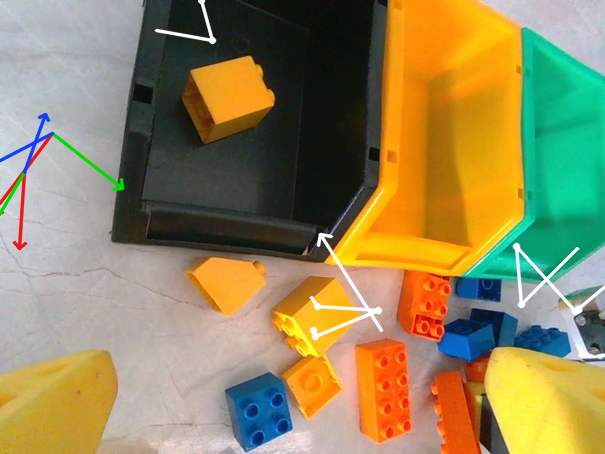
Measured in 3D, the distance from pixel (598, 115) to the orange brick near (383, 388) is 29.4 centimetres.
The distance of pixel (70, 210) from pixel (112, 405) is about 13.7 centimetres.
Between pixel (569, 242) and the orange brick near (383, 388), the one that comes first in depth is the orange brick near (383, 388).
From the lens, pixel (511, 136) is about 25.4 centimetres away.
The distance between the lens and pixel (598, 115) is 31.6 centimetres.
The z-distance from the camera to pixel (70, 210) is 19.5 centimetres.
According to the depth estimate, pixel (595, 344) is 21.7 centimetres from the camera.
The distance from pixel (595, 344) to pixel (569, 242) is 13.6 centimetres.
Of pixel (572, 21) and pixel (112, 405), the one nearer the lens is pixel (112, 405).
